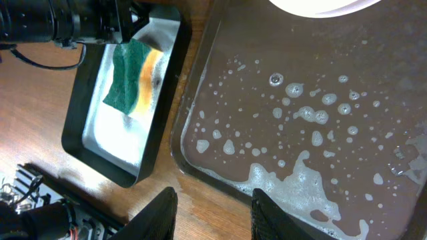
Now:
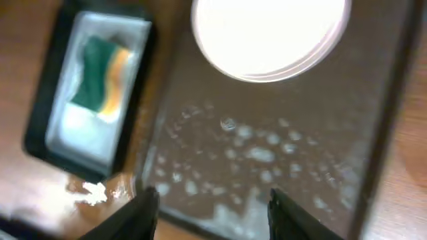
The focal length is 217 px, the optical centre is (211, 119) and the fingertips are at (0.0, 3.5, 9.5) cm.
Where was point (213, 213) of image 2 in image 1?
[252, 175]
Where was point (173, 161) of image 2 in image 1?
[212, 118]
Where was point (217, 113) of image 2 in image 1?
[265, 68]
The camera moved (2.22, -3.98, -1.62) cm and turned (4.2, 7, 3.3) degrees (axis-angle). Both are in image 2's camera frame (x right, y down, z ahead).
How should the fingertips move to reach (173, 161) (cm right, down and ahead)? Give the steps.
Same point in image 1: (212, 118)
Lens distortion: small
Corrected for the turn = (212, 118) rotated by (-4.2, -7, -3.3) degrees = (186, 135)
Disparity in y = 135 - 161 = -26 px
Pixels from centre = 135 - 119 = 16 px
Depth = (focal length * move down - pixels from centre * move ahead) / disparity = (217 * (-3.98) - 16 * (-1.62)) / (-26) = (-863.66 - (-25.92)) / (-26) = -837.74 / (-26) = 32.2 cm
Right of the camera = (x - centre x) * depth / focal length = (173 - 211) * 32.2 / 217 = -5.6 cm
Down from the camera = (y - centre y) * depth / focal length = (161 - 119) * 32.2 / 217 = 6.2 cm
Offset = (right, down, depth) - fingertips = (-5.6, 6.2, 32.2) - (0.0, 3.5, 9.5) = (-5.6, 2.7, 22.7) cm
Is that point where the fingertips would close? no
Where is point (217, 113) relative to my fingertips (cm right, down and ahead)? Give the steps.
Same point in image 1: (265, 68)
Lens distortion: small
Corrected for the turn = (265, 68) rotated by (-4.2, -7, -3.3) degrees = (235, 83)
Disparity in y = 83 - 113 = -30 px
Pixels from centre = 83 - 119 = -36 px
Depth = (focal length * move down - pixels from centre * move ahead) / disparity = (217 * (-3.98) - (-36) * (-1.62)) / (-30) = (-863.66 - 58.32) / (-30) = -921.98 / (-30) = 30.7 cm
Right of the camera = (x - centre x) * depth / focal length = (217 - 211) * 30.7 / 217 = 0.8 cm
Down from the camera = (y - centre y) * depth / focal length = (113 - 119) * 30.7 / 217 = -0.8 cm
Offset = (right, down, depth) - fingertips = (0.8, -0.8, 30.7) - (0.0, 3.5, 9.5) = (0.8, -4.3, 21.2) cm
Is that point where the fingertips would close? no
